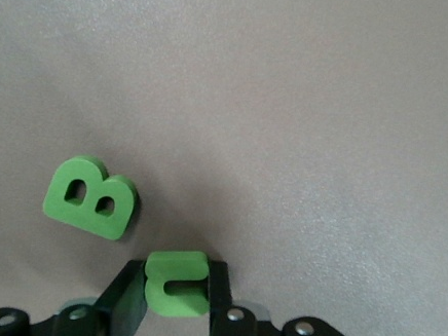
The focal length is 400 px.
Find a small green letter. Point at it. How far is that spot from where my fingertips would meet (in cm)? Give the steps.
Where the fingertips would meet: at (174, 295), depth ≈ 16.4 cm
Small green letter: at (176, 266), depth ≈ 14.7 cm
Ahead = object depth - fingertip depth = 14.7 - 16.4 = -1.7 cm
Right of the fingertips ≈ 0.2 cm
Down from the fingertips ≈ -1.8 cm
Distance = √(ahead² + right² + down²) = √((-1.7)² + 0.2² + (-1.8)²) = 2.5 cm
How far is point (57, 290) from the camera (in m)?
0.15
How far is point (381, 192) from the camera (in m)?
0.16
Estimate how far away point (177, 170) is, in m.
0.15
